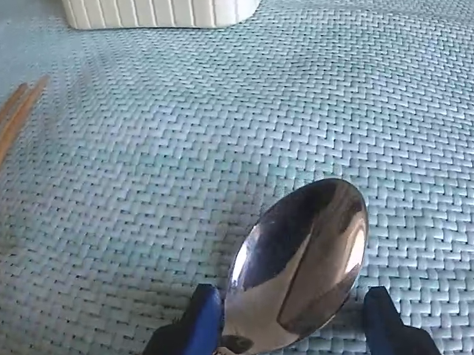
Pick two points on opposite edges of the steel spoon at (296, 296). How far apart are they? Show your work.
Physical span ≈ 3.5 cm
Opposite edges: (232, 265), (333, 315)
Span in the image = √((333 − 232)² + (315 − 265)²) = 113 px
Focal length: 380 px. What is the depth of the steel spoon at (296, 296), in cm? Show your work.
Distance from the camera = focal length × physical span / span in the image = 380 × 3.5 / 113 = 11.8 cm
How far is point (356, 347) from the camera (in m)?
0.117
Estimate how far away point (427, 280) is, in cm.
13.3
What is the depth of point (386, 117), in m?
0.186
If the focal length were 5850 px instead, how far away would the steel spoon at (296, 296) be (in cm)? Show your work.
Distance from the camera = focal length × physical span / span in the image = 5850 × 3.5 / 113 = 181.2 cm
